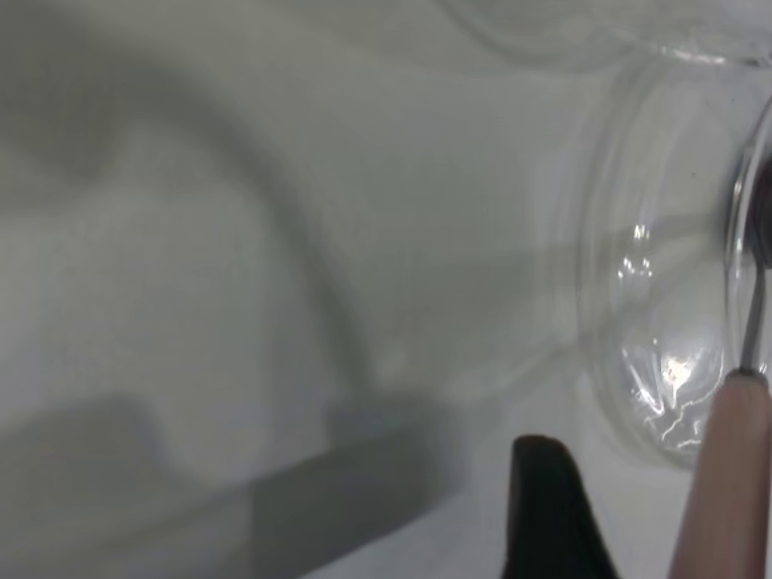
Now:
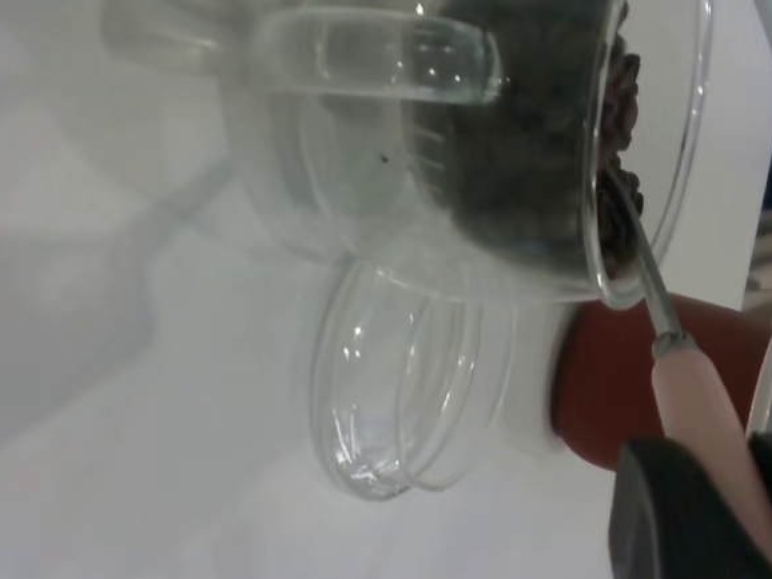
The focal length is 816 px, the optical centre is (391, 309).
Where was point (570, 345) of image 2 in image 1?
out of view
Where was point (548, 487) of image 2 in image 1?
out of view
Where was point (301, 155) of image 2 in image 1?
out of view
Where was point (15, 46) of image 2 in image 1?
out of view
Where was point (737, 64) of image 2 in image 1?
out of view
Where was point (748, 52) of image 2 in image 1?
out of view
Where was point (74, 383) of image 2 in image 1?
[212, 313]
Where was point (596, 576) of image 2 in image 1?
out of view
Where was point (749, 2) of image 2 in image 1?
out of view
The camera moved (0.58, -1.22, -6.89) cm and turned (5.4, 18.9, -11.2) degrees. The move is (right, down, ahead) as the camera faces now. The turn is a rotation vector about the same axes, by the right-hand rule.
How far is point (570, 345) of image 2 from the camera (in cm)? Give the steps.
Same point in image 1: out of view, so can't triangulate
Depth by eye: about 39.9 cm
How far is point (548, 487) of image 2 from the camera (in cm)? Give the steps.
Same point in image 1: out of view, so can't triangulate
Depth by eye: about 43.4 cm
